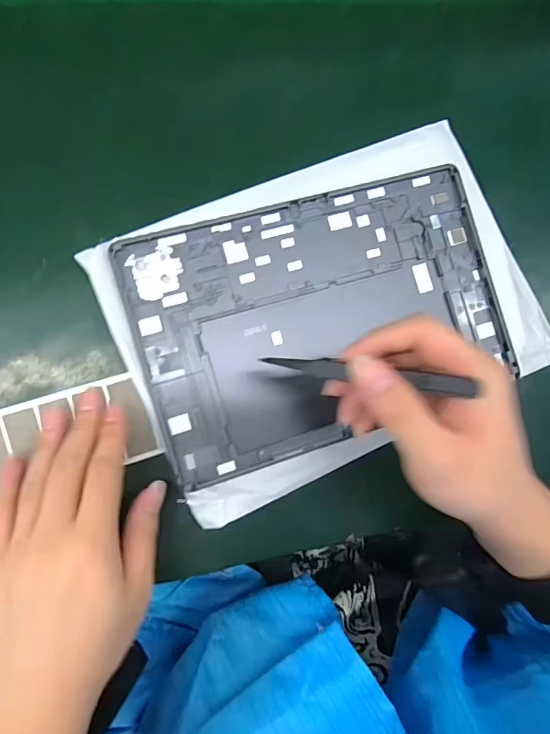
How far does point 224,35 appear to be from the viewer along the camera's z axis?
0.300 metres

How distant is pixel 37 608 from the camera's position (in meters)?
0.212

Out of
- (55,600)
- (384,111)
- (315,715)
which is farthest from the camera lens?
(384,111)

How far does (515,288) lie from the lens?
0.324m

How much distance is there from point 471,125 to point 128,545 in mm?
383

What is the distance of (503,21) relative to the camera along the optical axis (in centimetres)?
34.1

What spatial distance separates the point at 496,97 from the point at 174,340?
309 mm

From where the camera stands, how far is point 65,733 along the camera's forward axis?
0.208m

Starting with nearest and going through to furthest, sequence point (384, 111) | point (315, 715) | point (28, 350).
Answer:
point (315, 715) → point (28, 350) → point (384, 111)

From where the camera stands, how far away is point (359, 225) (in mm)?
311

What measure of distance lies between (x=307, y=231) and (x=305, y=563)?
279 millimetres

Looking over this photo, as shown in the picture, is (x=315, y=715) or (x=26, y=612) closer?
(x=315, y=715)

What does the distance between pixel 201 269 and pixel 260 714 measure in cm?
24.5

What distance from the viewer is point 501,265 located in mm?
323

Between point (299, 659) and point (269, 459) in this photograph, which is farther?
point (269, 459)

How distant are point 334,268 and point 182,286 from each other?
0.348ft

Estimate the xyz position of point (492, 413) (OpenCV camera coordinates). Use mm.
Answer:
(101, 21, 201)

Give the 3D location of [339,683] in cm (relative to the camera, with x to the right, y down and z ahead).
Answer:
(2.9, 14.3, 19.6)

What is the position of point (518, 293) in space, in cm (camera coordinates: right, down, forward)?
(18.2, -5.5, 32.4)

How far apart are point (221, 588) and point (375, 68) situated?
0.421 m

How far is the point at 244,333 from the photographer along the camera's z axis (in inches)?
11.51

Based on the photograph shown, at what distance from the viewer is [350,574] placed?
0.382m

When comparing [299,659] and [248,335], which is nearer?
[299,659]
